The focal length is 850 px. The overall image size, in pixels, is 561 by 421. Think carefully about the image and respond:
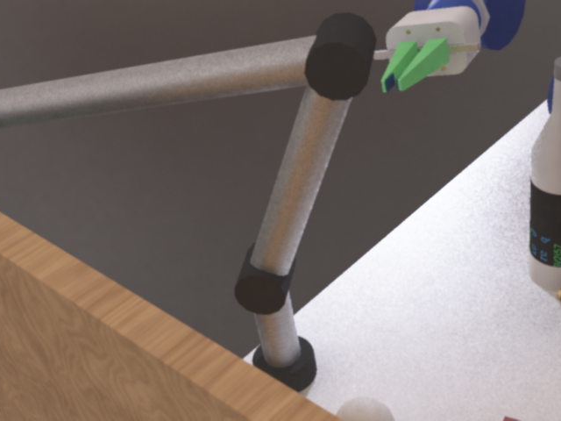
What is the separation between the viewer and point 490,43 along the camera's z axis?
1.05m

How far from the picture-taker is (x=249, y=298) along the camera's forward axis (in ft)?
3.00

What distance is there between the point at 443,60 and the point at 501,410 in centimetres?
38.7

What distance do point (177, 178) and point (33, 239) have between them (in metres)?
2.50

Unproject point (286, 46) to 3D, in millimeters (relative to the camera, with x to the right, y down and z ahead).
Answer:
(5, -147, 761)

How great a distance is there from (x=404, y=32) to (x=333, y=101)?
0.22 metres

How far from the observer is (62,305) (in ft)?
1.32

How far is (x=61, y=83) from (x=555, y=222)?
582mm

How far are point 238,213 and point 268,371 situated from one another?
5.663 ft

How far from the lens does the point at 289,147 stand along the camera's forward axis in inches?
31.89

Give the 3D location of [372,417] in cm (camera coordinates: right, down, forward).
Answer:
(9.4, 21.2, 86.7)

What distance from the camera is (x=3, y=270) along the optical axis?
44.1cm

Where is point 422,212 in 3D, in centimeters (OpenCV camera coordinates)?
(20.7, 0.3, 123.7)

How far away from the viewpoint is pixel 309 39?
75.3 cm

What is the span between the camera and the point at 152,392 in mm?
377

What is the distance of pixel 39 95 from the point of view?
901 millimetres

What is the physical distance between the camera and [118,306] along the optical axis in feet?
1.25
